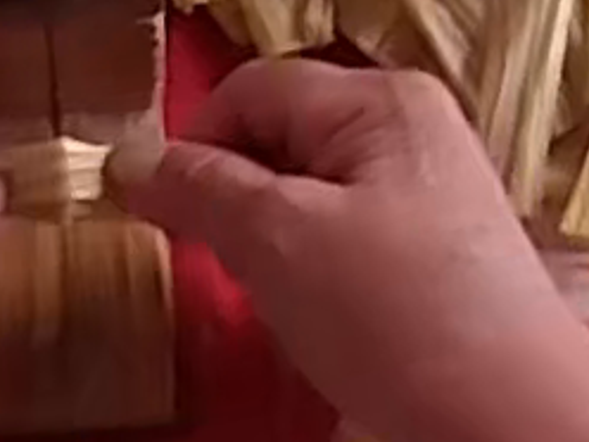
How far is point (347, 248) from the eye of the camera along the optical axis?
0.314m

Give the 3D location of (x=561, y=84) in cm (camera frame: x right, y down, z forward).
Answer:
(7.1, -3.7, 42.4)

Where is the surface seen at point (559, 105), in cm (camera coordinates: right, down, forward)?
(7.0, -3.1, 42.5)

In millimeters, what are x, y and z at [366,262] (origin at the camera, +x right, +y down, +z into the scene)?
(14, 8, 312)

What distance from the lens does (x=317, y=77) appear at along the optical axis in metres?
0.345

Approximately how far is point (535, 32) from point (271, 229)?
0.413ft

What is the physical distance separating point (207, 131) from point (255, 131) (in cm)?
1.2

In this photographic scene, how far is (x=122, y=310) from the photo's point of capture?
14.78 inches

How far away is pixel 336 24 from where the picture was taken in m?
0.425

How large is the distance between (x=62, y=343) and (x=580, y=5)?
0.556ft

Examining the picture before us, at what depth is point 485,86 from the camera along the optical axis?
41.3cm

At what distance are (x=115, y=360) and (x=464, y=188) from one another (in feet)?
0.327

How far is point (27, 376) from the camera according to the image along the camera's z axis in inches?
14.40

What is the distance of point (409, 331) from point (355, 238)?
0.073ft

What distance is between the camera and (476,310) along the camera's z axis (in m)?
0.307

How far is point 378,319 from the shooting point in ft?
1.018

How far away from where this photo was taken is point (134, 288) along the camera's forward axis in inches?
15.11

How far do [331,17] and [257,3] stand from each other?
0.021 m
